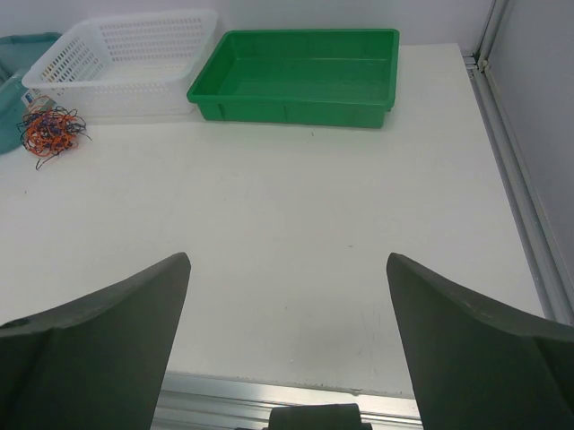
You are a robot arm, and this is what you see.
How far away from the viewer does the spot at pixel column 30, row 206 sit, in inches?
24.0 inches
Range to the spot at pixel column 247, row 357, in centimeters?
41.8 centimeters
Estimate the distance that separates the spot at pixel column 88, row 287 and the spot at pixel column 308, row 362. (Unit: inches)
13.1 inches
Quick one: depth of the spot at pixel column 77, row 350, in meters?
0.071 meters
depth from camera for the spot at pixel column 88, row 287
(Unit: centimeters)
49.7 centimeters
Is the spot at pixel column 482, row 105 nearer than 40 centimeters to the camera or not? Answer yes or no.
no
